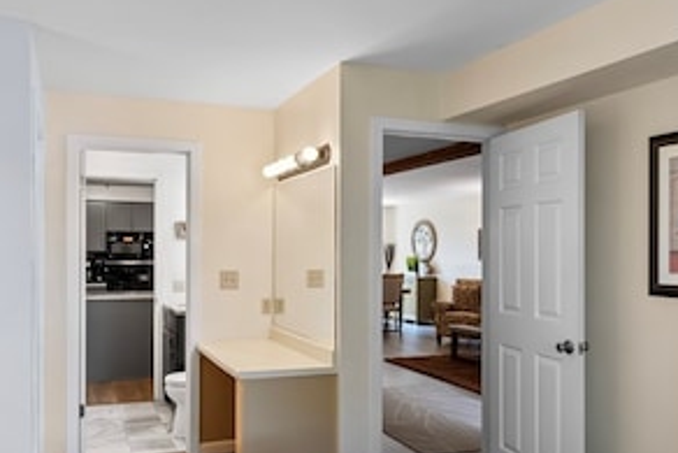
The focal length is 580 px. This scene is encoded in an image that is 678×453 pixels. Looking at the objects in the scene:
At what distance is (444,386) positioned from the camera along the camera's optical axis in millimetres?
6260

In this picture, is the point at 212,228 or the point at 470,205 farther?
the point at 470,205

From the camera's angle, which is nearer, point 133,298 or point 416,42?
point 416,42

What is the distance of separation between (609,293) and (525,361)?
0.55 meters

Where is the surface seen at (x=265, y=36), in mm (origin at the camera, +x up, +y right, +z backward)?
(882, -361, -2709)

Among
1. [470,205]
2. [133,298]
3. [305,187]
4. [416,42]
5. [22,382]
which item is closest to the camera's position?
[22,382]

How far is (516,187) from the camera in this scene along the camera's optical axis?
3341 mm

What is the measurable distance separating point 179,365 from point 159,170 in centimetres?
182

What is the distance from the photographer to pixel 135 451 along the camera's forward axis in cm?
383

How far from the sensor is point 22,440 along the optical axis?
2347 mm

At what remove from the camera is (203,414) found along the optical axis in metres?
3.87

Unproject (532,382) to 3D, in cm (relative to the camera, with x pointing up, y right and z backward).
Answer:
(-82, 99, -317)

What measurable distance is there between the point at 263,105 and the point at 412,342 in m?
6.19

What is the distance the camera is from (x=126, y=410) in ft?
15.6

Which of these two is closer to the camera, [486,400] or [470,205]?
[486,400]

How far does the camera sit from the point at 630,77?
2.74 meters

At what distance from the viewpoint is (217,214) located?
3870mm

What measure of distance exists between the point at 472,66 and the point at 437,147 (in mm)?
2260

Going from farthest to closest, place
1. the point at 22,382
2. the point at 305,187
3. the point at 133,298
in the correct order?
the point at 133,298, the point at 305,187, the point at 22,382

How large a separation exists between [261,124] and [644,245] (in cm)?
242

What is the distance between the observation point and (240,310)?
12.9ft

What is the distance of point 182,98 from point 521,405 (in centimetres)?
273

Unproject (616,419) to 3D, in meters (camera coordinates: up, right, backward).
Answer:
(-0.94, 1.32, -2.96)
